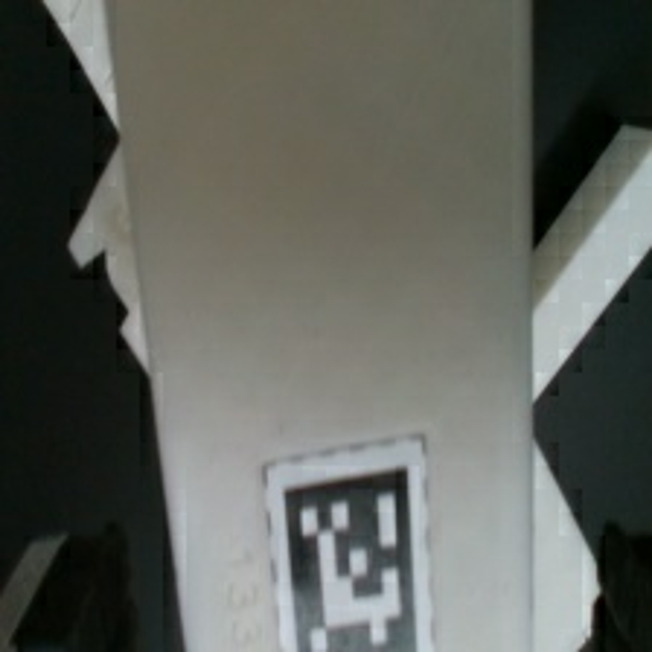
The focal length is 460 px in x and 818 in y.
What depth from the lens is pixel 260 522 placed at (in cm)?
7.6

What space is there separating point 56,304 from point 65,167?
0.042 metres

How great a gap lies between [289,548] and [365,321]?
0.025m

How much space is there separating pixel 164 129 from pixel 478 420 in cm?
5.4

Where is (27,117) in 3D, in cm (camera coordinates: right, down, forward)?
(-15.0, -5.6, 22.8)

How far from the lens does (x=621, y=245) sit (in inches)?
8.01

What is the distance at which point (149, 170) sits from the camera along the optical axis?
0.225 feet

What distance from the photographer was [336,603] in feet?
0.255

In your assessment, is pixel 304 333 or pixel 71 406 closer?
pixel 304 333

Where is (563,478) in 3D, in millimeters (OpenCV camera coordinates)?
(127, 49, 252)

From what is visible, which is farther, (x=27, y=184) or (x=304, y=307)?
(x=27, y=184)

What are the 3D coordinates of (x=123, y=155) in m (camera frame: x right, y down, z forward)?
(-0.031, -0.014, 0.069)

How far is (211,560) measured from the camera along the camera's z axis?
7.7 cm

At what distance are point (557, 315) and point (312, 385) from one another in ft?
0.567

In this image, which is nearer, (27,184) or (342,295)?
(342,295)

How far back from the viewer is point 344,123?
67mm

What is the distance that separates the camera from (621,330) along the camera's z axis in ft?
0.780

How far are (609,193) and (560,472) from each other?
3.60 inches

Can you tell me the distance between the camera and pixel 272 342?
7.2 cm

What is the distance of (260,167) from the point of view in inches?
2.68

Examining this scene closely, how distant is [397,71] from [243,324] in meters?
0.031
